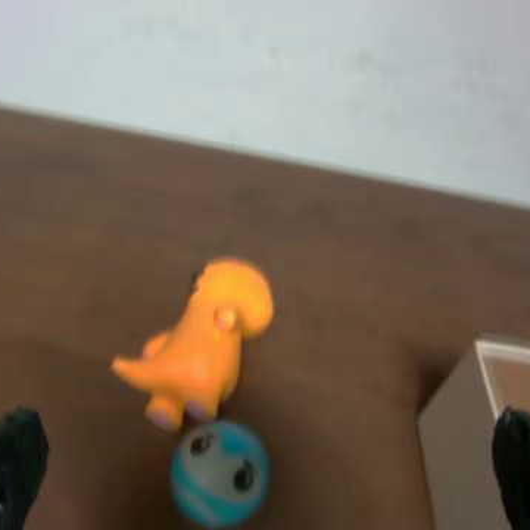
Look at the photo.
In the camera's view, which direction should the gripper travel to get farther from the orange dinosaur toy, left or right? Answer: right
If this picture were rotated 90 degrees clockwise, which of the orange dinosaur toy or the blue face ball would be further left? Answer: the blue face ball
